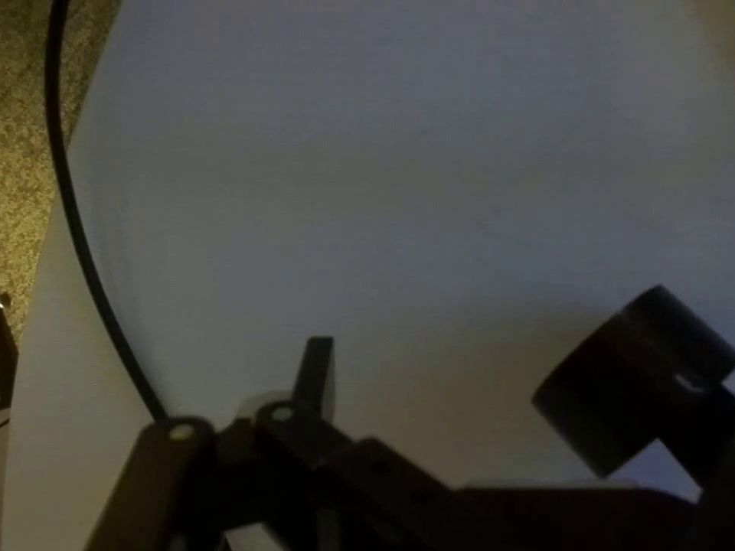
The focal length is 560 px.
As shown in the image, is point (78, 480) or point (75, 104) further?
point (75, 104)

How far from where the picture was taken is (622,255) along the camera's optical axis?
0.168 metres

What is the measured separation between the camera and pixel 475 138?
18.6 cm

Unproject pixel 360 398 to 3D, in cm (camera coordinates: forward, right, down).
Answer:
(21.9, -0.2, 4.8)

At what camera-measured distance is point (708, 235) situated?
157mm

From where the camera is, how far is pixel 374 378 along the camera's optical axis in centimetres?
21.5

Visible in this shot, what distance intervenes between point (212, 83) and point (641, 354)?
19.4cm

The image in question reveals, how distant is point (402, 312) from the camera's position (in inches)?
8.11

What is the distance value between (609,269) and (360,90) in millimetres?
106

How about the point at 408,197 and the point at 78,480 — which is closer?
the point at 408,197

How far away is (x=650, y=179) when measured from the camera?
0.533ft

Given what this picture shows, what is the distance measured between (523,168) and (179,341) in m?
0.173

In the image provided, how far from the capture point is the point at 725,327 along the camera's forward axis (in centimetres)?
15.8

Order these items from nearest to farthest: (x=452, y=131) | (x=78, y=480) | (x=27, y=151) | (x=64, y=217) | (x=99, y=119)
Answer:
(x=452, y=131) < (x=99, y=119) < (x=64, y=217) < (x=78, y=480) < (x=27, y=151)

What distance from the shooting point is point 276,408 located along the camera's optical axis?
115 millimetres

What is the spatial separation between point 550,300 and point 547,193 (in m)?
0.034

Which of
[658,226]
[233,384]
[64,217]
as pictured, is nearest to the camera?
[658,226]

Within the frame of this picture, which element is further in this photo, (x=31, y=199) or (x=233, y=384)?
(x=31, y=199)

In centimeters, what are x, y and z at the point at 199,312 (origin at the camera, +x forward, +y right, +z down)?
(25.5, -7.6, 1.7)

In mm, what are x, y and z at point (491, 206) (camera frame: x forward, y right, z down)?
(186, 41, -23)

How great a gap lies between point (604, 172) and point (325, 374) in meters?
0.104

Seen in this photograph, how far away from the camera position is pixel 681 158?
0.158 m

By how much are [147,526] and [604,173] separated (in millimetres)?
150
